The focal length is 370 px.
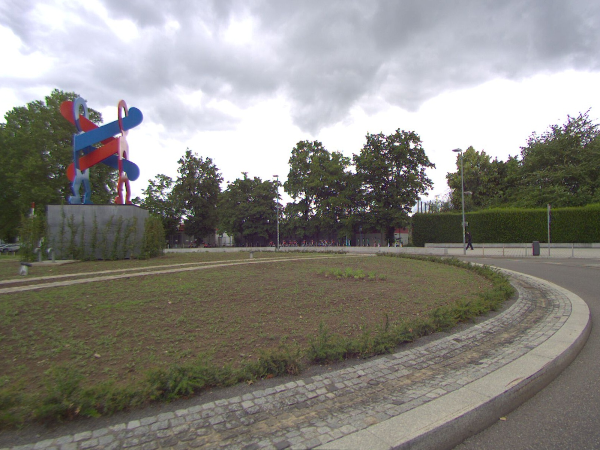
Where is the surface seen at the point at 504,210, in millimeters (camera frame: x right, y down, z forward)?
(22022, -1435, 38894)

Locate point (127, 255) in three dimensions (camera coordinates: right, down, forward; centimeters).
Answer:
(-741, 127, 1622)

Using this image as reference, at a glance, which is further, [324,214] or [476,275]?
[324,214]

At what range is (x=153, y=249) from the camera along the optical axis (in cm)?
1794

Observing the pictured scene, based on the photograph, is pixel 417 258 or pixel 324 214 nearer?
pixel 417 258

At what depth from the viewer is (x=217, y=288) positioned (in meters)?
7.92

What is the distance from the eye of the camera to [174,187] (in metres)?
63.9

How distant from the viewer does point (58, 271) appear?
1056 centimetres

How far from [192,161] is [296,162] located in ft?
71.4

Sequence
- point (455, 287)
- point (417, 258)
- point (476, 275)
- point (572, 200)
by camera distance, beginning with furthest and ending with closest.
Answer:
point (572, 200)
point (417, 258)
point (476, 275)
point (455, 287)

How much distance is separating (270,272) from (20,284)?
5657mm

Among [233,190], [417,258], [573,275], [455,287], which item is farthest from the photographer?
[233,190]

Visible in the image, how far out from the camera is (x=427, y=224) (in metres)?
43.1

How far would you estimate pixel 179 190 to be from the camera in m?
63.7

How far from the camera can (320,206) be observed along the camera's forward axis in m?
49.1

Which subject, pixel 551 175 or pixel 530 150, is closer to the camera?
pixel 551 175

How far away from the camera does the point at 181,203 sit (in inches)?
2449

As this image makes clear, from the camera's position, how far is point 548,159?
41895 millimetres

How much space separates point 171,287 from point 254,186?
51.2m

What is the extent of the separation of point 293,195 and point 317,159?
5.96m

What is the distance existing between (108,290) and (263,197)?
164 ft

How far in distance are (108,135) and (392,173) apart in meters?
35.6

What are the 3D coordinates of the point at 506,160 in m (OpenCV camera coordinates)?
(27.77, -8.39, 48.72)
